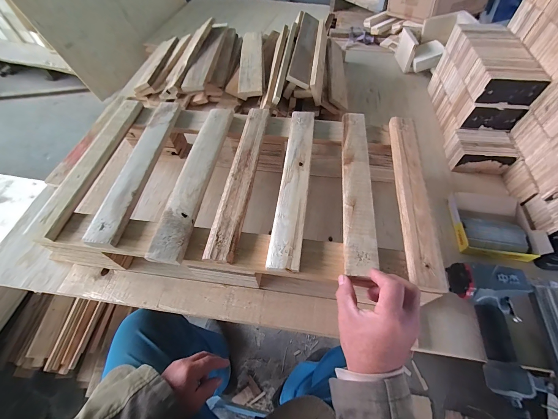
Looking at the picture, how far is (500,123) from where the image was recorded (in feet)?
2.010

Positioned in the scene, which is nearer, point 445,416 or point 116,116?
point 116,116

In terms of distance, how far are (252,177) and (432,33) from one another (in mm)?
886

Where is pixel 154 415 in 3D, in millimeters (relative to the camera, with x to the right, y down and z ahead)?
(-177, 293, 362)

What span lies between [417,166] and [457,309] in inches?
10.86

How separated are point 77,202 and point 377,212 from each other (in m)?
0.599

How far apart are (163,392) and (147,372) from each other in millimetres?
51

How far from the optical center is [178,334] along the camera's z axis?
62.5cm

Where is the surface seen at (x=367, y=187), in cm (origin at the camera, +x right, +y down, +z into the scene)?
(15.3, -3.8, 44.2)

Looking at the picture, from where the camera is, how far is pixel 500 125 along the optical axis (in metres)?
0.617

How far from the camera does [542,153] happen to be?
525 millimetres

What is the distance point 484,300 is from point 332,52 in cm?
80.2

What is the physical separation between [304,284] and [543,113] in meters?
0.624

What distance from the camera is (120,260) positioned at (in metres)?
0.481

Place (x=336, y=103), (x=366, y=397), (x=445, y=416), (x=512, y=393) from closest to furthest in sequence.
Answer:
(x=366, y=397), (x=512, y=393), (x=336, y=103), (x=445, y=416)

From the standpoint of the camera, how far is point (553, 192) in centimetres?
48.9

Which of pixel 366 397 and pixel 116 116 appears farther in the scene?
pixel 116 116

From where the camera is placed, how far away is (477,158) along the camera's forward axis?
587 mm

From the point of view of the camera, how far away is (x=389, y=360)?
289 mm

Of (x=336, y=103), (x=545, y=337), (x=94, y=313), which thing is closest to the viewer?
(x=545, y=337)

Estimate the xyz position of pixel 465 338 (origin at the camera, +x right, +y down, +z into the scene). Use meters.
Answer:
(0.323, 0.223, 0.438)

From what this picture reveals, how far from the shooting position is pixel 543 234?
0.496 meters
